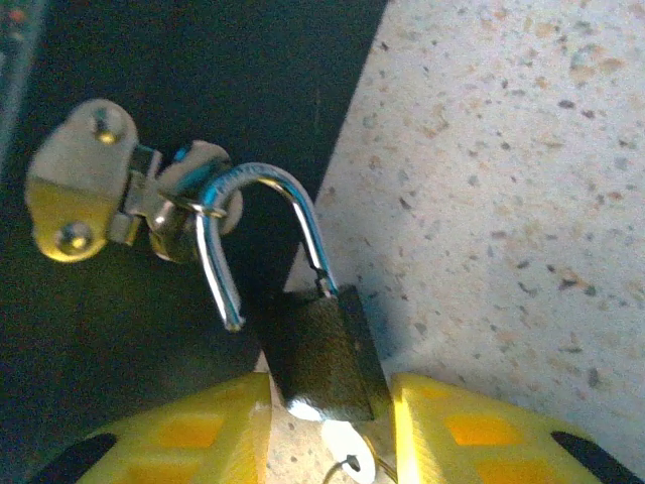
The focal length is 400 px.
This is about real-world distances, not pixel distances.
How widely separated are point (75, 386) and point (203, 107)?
0.06 meters

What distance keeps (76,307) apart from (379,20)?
0.328ft

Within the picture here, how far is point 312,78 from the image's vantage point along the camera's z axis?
0.10 m

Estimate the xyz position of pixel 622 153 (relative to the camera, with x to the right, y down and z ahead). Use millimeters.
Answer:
(60, -18, 78)

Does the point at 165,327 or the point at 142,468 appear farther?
the point at 165,327

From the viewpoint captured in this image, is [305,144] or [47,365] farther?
[305,144]

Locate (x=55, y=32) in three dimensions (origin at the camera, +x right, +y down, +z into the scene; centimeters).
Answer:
(-3.8, -3.0, 5.5)

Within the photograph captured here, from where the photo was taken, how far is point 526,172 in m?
0.09

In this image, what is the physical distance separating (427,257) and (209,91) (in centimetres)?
6.0

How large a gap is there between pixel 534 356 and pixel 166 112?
8.7cm

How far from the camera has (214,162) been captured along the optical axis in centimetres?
7.5

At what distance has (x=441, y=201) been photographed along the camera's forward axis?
0.09m

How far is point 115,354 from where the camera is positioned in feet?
0.25

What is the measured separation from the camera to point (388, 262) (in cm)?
9.9

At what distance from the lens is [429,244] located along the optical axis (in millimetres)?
95

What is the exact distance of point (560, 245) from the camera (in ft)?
0.27

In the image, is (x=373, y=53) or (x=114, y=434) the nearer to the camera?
(x=114, y=434)

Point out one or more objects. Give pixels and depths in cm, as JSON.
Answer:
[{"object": "padlock", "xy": [325, 351], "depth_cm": 8.7}]
